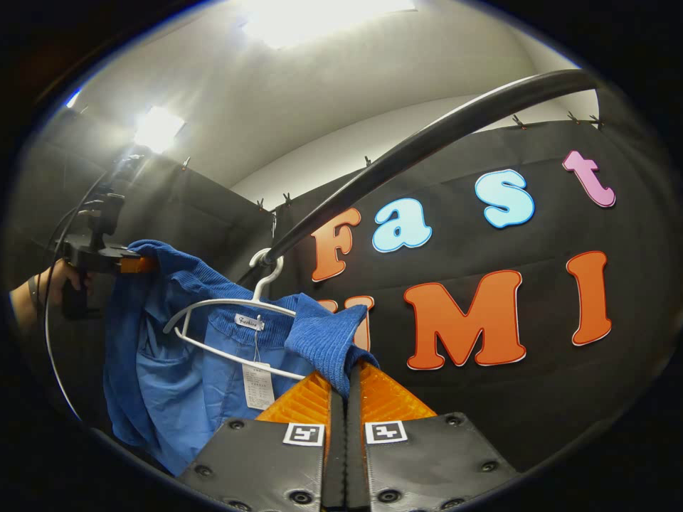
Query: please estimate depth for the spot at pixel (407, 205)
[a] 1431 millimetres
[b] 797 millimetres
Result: b
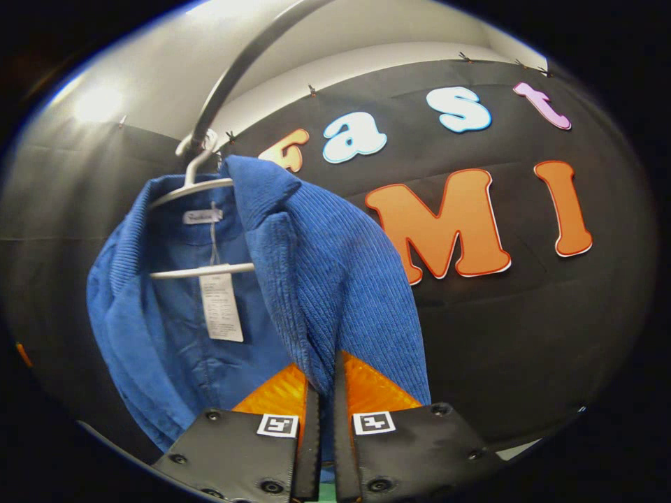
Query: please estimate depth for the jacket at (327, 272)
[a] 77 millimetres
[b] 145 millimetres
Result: b
